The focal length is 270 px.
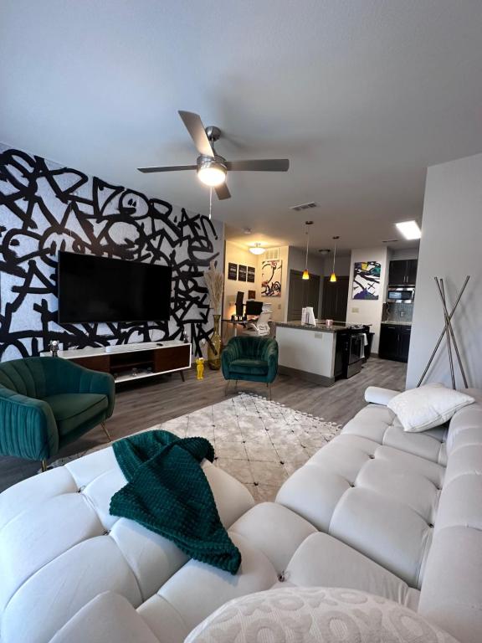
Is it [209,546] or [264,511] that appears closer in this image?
[209,546]

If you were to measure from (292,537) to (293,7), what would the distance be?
246cm

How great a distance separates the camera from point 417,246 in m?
6.46

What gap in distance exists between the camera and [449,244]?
2.85m

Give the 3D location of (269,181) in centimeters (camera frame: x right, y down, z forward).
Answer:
(34, -172, 337)

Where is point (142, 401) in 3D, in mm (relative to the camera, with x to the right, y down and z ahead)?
(-1209, 983, 3377)

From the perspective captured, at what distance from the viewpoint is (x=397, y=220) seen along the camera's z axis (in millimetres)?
4656

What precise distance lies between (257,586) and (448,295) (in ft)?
10.3

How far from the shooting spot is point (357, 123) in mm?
2281

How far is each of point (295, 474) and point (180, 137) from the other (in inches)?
114

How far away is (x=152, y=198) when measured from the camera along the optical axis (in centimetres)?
416

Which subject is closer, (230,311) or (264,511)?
(264,511)

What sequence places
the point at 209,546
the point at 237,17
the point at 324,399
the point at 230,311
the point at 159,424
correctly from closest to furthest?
the point at 209,546, the point at 237,17, the point at 159,424, the point at 324,399, the point at 230,311

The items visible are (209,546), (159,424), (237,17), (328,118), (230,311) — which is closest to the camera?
(209,546)

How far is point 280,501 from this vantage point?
125 cm

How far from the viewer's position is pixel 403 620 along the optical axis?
0.50 meters

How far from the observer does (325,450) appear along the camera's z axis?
62.9 inches

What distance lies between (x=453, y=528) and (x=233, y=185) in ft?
12.1

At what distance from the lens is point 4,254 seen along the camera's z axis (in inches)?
115

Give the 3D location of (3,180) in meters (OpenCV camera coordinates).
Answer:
(-2.49, -1.48, 2.88)

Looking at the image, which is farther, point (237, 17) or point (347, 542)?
point (237, 17)

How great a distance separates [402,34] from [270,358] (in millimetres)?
2925

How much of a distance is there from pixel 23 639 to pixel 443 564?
3.57 ft
